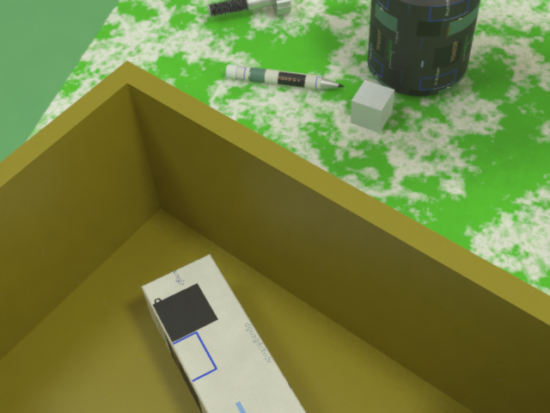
What's the depth of the surface at [92, 305] in this frame?
It's 0.492 meters away.

Distance of the bolt near [248, 5] from the lens?
It's roughly 0.641 meters from the lens.

Pick the nearer of the pen near [279, 77] and the surface at [382, 399].
The surface at [382, 399], I think.

Guess how far the block near [371, 106] is from the lens.
Estimated at 0.557 meters.

Is the separation between the surface at [414, 64] and the camera under 0.34 meters? Reply YES or NO.
NO

Depth of the surface at [315, 154] minus depth of the surface at [412, 255]?
The surface at [315, 154] is 0.190 meters farther back.

Need to know the nearer one: the surface at [299, 81] or the surface at [250, 175].
That's the surface at [250, 175].

In the actual world, the pen near [279, 77] is how far from the surface at [315, 154]?
approx 0.074 meters

